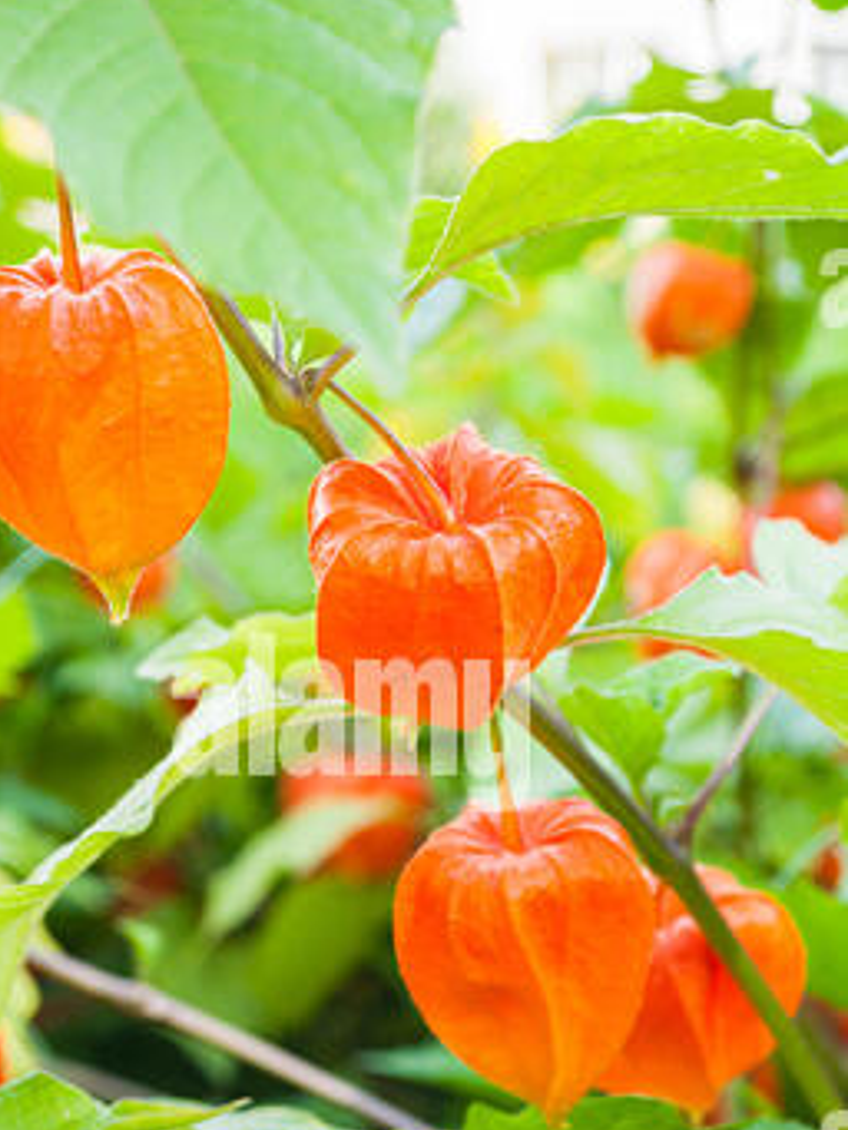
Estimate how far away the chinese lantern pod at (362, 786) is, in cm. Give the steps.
Opposite edges: (281, 805), (430, 805)
Real size ≈ 4.3 cm
Apparent size = 430 − 281 = 149 px
Focal length ≈ 4890 px
Distance from the camera = focal length × real size ÷ apparent size = 4890 × 4.3 ÷ 149 = 141.1 cm
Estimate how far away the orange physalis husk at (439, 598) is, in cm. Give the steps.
Opposite edges: (462, 429), (462, 730)
Real size ≈ 4.3 cm
Apparent size = 730 − 429 = 301 px
Distance from the camera = focal length × real size ÷ apparent size = 4890 × 4.3 ÷ 301 = 69.9 cm
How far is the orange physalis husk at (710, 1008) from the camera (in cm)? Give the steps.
Opposite edges: (747, 886), (682, 1110)
Real size ≈ 3.7 cm
Apparent size = √((747 − 682)² + (1110 − 886)²) = 233 px
Distance from the camera = focal length × real size ÷ apparent size = 4890 × 3.7 ÷ 233 = 77.7 cm
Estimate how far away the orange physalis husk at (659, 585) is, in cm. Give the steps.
Opposite edges: (719, 546), (640, 651)
Real size ≈ 3.2 cm
Apparent size = √((719 − 640)² + (651 − 546)²) = 131 px
Distance from the camera = focal length × real size ÷ apparent size = 4890 × 3.2 ÷ 131 = 119.5 cm
